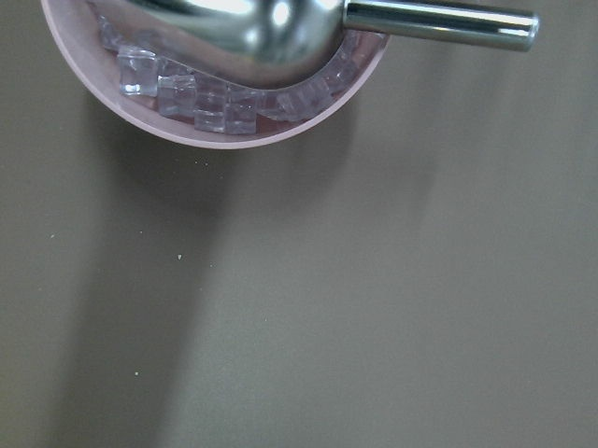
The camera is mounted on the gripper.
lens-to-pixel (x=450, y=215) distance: 336 millimeters
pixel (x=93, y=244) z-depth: 332 millimeters
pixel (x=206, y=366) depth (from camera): 339 millimeters
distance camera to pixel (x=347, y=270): 337 millimeters
